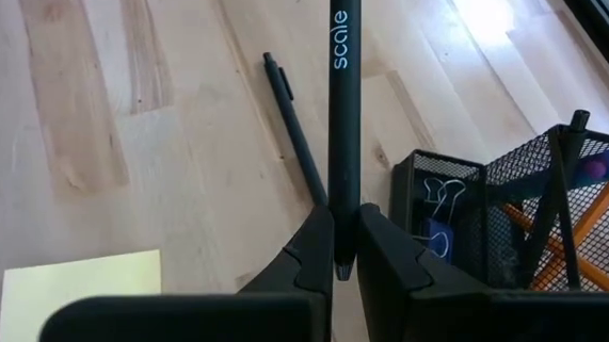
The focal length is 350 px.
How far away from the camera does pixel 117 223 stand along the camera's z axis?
0.227 meters

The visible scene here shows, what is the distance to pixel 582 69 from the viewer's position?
1.095ft

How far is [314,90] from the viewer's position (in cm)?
28.0

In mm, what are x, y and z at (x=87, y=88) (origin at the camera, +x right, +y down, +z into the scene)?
(-156, -59, 253)

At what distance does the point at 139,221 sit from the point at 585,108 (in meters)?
0.399

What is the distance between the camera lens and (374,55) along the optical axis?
0.990 feet

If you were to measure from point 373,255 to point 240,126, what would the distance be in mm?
202

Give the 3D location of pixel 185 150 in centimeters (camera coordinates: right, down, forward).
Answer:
(-8.4, -1.4, 24.8)

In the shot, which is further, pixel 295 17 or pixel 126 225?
pixel 295 17

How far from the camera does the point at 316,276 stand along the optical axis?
6.3cm

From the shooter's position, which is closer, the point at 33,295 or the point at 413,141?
the point at 33,295

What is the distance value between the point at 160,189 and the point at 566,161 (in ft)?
0.798

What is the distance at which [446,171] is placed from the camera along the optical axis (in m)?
0.238

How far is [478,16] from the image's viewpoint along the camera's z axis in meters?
0.336

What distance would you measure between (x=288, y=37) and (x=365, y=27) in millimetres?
73

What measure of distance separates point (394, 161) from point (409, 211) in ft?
0.199

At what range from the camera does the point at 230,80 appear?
272 mm

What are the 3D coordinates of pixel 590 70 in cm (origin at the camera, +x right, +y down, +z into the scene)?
(29.0, -10.2, 33.5)

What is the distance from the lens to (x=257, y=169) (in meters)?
0.253

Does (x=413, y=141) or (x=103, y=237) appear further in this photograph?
(x=413, y=141)

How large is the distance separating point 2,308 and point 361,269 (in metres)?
0.224
